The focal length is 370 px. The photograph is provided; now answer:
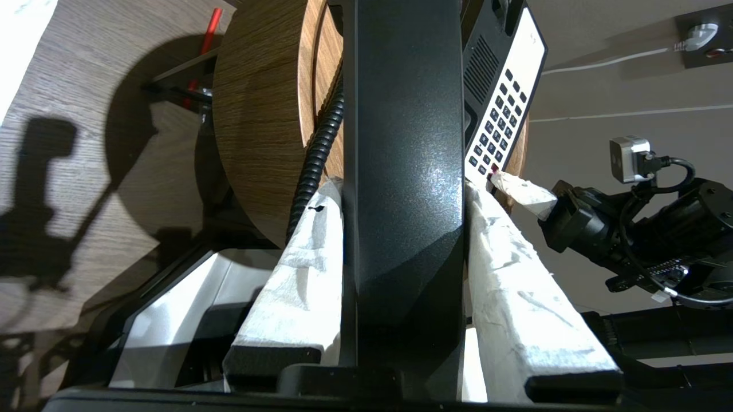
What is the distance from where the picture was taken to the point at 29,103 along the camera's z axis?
57.5 cm

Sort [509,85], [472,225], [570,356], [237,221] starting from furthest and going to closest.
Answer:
[237,221], [509,85], [472,225], [570,356]

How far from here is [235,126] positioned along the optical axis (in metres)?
0.327

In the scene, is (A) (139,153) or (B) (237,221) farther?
(B) (237,221)

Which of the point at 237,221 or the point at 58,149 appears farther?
the point at 237,221

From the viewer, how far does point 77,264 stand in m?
0.653

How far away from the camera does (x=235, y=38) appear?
331 mm

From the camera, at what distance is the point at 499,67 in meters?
0.379

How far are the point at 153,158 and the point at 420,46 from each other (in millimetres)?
752

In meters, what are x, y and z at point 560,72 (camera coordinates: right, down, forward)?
(0.419, -0.304, 0.812)

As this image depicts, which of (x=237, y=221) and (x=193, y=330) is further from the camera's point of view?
(x=237, y=221)

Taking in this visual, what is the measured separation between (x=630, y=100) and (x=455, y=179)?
1.006 meters

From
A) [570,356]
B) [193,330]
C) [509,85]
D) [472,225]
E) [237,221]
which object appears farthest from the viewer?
[237,221]

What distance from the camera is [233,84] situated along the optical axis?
1.068ft

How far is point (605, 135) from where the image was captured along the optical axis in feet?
3.186

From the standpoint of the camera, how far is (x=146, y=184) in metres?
0.709

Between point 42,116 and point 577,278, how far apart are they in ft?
3.855

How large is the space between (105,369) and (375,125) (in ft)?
2.017

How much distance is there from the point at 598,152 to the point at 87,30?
1.135m

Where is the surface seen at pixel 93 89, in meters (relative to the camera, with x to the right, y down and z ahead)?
(-0.467, -0.207, 0.626)

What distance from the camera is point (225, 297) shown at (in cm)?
61.4

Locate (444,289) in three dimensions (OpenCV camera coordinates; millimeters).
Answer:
(19, 19, 93)

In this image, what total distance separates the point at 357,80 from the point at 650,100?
3.357 ft
